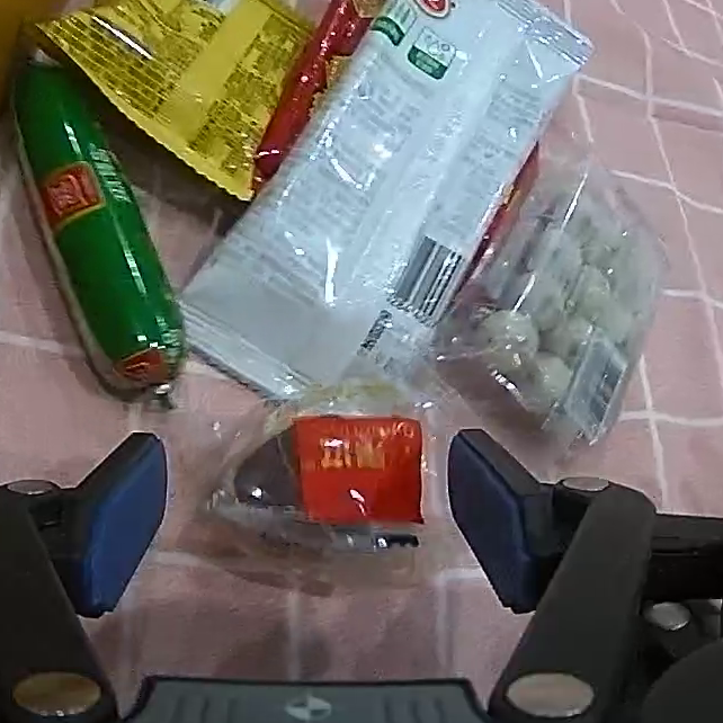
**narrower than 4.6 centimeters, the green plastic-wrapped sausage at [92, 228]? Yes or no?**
Yes.

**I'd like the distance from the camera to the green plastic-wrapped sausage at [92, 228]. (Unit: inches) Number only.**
7.2

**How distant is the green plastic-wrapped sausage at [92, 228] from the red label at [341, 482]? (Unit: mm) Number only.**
83

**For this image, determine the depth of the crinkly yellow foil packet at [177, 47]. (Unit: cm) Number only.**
21.3

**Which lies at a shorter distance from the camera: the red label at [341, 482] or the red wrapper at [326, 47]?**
red label

